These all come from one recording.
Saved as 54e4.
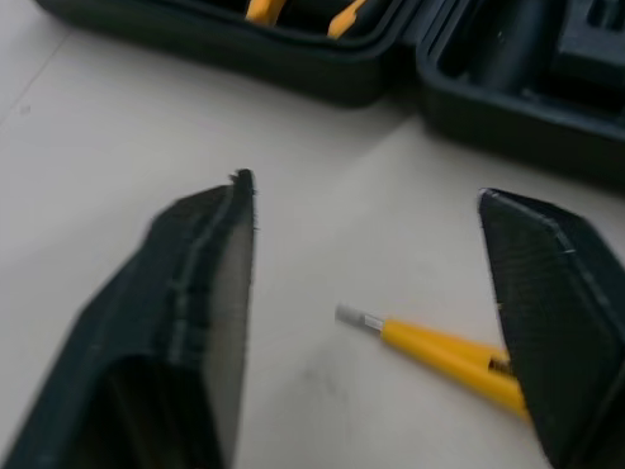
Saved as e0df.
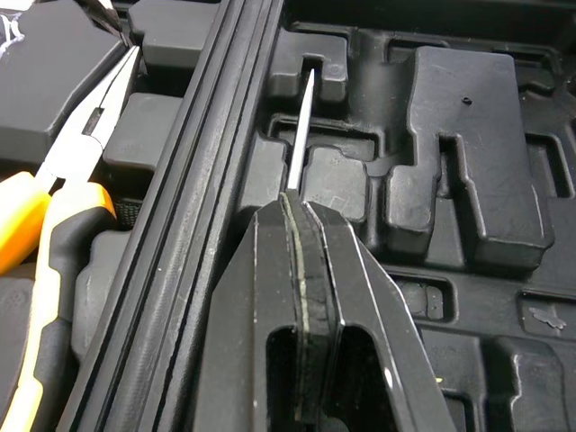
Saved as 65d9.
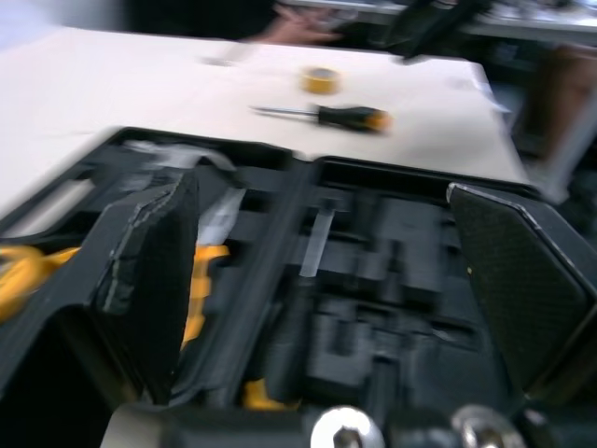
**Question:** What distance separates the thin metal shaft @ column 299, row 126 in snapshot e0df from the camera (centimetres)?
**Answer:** ~13.1 cm

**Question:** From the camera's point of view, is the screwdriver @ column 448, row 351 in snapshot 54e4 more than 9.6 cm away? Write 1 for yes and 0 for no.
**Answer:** 1

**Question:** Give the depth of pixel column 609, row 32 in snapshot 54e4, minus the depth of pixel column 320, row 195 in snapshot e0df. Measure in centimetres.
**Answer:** 6.2 cm

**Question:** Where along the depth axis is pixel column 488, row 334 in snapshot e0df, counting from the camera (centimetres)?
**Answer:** ~10.2 cm

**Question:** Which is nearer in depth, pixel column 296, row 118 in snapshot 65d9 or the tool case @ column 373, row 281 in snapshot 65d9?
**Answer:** the tool case @ column 373, row 281 in snapshot 65d9

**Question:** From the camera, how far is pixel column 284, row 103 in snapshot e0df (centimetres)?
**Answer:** ~13.7 cm

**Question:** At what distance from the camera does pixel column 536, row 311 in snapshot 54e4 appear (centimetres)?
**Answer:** ~7.4 cm

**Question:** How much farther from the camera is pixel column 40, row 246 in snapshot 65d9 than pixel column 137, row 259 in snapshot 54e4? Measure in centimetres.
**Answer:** 16.3 cm

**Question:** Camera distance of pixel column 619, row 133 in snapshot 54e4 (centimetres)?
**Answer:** ~14.4 cm

